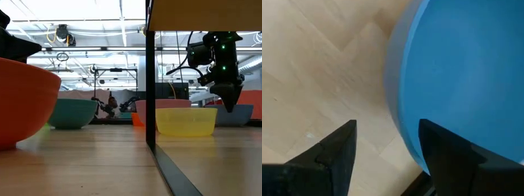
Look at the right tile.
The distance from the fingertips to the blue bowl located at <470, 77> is 4.0 inches.
